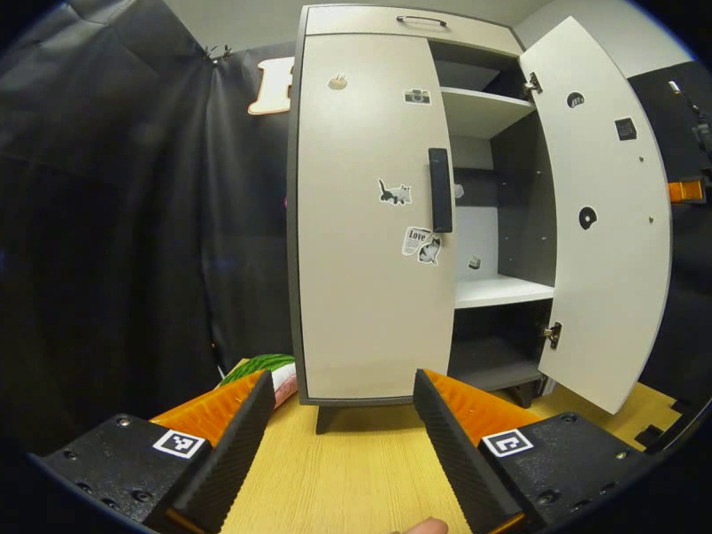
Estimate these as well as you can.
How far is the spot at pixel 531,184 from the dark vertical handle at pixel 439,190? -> 13.3 inches
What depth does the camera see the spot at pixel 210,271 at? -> 35.0 inches
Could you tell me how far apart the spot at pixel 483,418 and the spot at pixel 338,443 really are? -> 22.4 inches
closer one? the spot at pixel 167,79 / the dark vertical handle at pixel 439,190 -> The dark vertical handle at pixel 439,190
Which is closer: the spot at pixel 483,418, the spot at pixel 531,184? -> The spot at pixel 483,418
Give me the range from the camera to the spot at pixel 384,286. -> 17.6 inches
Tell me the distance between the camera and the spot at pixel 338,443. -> 20.2 inches
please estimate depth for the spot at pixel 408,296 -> 17.7 inches
